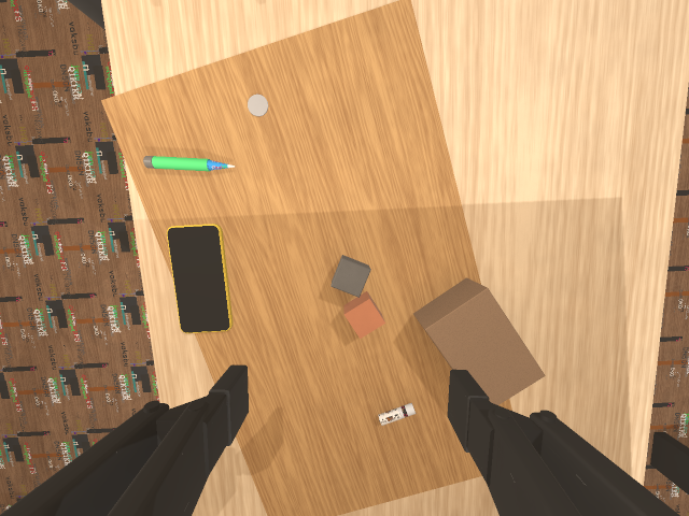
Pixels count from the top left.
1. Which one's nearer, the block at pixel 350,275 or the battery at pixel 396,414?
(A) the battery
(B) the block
B
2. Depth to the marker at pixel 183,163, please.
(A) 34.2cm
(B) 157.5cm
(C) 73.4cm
A
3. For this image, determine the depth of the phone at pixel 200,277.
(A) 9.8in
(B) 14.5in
B
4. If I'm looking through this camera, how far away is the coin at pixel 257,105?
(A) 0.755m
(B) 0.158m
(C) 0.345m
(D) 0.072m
C
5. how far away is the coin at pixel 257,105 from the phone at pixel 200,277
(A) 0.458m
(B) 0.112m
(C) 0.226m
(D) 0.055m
C
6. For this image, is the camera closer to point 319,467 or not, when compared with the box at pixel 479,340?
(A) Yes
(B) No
B
